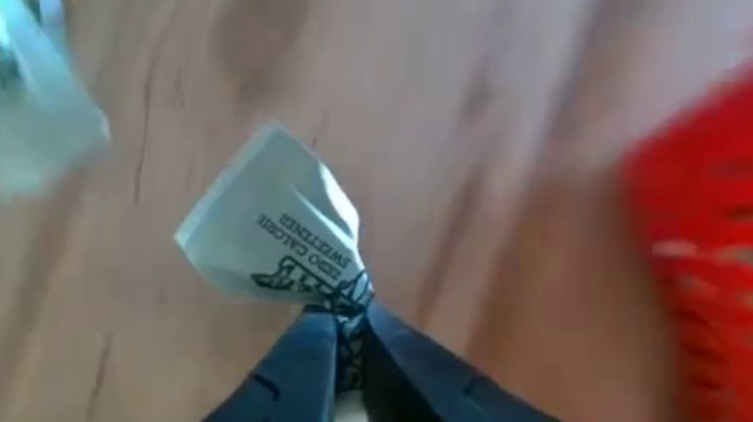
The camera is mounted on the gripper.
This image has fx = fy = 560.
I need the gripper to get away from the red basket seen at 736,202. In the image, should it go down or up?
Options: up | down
down
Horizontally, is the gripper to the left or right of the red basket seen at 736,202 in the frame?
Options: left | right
left
